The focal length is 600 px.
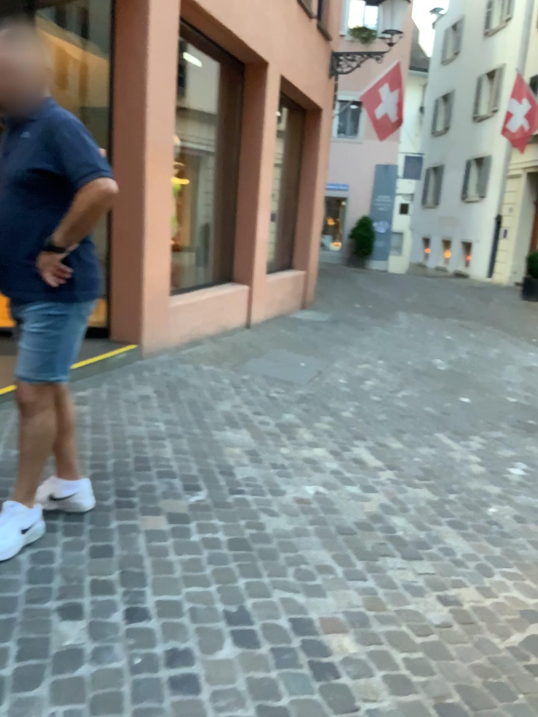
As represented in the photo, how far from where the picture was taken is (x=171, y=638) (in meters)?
1.74

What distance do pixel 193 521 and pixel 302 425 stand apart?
1.62 meters

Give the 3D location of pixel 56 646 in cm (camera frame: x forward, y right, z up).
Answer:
(163, -58, -81)

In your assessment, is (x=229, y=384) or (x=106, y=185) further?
(x=229, y=384)

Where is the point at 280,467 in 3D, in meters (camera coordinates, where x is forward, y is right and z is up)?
(3.20, 0.07, -0.63)

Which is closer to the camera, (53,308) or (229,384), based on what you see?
(53,308)

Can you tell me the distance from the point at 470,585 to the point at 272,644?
0.97 metres

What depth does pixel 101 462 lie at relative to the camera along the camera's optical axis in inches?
114

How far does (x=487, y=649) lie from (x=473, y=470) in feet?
5.88

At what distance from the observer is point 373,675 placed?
1740 millimetres

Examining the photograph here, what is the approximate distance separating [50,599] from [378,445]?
2.46 metres

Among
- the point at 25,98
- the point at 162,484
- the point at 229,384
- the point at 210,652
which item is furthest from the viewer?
the point at 229,384

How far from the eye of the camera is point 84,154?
196cm

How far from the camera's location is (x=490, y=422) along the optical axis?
466cm

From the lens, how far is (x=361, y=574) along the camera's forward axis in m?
2.28

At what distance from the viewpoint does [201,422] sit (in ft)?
12.0

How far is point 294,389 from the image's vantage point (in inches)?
187

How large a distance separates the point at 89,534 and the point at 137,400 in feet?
5.64

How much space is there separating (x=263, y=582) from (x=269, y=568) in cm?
10

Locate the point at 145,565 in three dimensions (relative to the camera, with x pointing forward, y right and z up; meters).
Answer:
(2.07, -0.42, -0.74)

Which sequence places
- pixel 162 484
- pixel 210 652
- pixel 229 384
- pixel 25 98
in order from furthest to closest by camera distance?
1. pixel 229 384
2. pixel 162 484
3. pixel 25 98
4. pixel 210 652

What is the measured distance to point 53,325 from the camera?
2.05 meters
